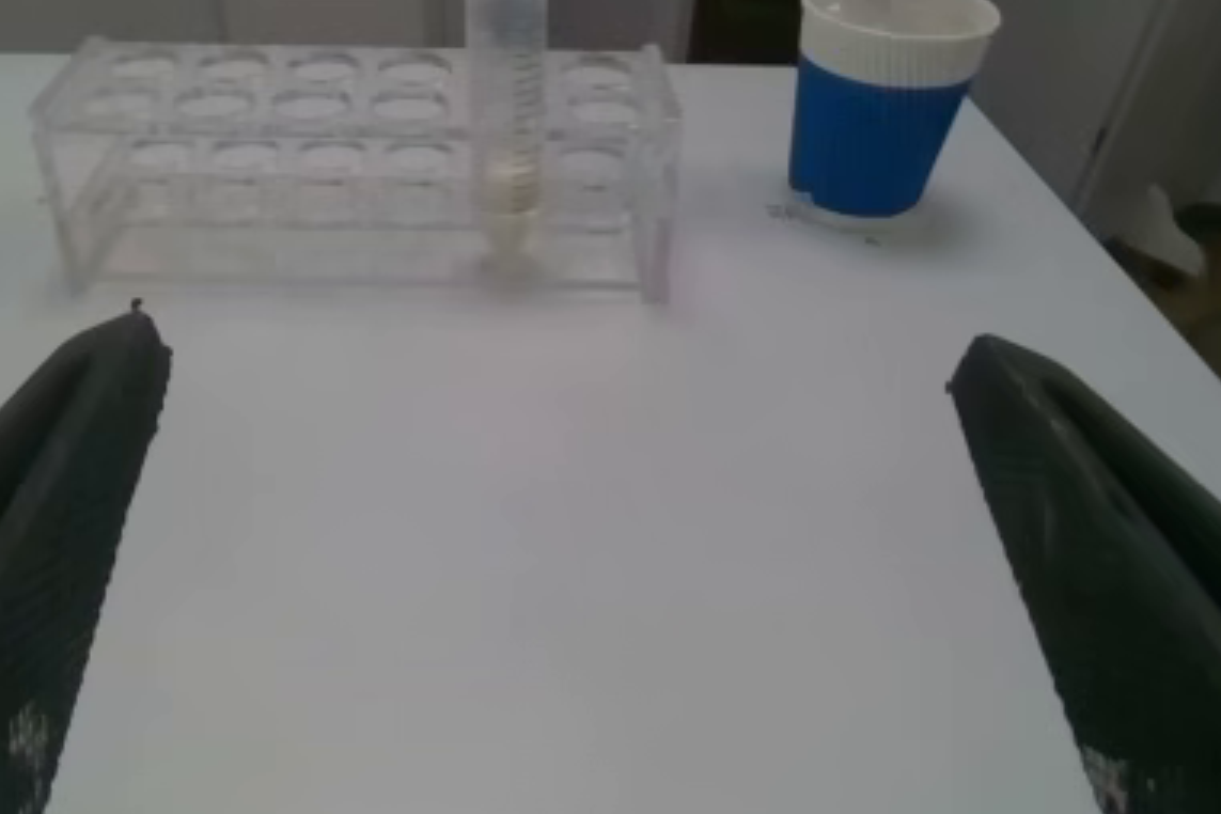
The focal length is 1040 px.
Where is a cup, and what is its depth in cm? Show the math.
Location: (898, 30)
Opposite edges: (798, 93), (955, 105)
Apparent size = √((955 − 798)² + (105 − 93)²) = 157 px
Real size ≈ 6.1 cm
Depth = focal length × real size / apparent size = 1040 × 6.1 / 157 = 40.4 cm
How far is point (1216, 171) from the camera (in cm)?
181.0
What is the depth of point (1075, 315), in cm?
41.0
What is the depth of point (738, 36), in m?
2.522
